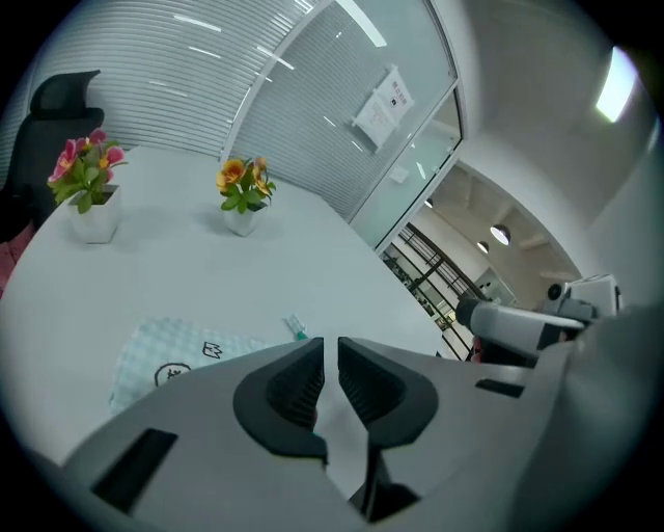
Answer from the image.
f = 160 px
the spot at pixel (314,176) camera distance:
89.4cm
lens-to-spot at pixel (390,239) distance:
215.1cm
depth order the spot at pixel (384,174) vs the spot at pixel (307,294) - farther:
the spot at pixel (384,174)
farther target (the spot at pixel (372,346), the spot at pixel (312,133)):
the spot at pixel (312,133)
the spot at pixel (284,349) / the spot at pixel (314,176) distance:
100.3cm
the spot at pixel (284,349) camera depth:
8.5cm
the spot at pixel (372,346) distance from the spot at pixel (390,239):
226.2cm
